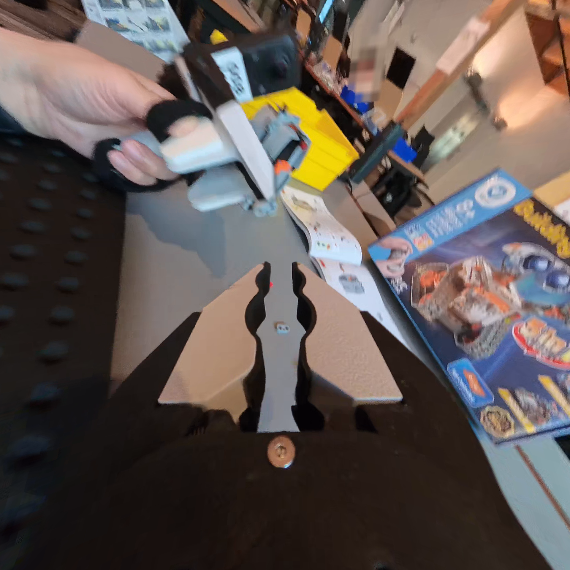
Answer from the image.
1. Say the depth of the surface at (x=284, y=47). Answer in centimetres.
20.3 centimetres
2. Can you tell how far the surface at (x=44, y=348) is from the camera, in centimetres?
12.4 centimetres
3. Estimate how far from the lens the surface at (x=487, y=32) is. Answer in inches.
96.3 inches
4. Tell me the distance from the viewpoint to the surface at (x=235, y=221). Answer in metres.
0.310 metres
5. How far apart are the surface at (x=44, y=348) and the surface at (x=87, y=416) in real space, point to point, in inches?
1.6 inches
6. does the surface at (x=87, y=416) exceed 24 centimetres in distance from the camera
No
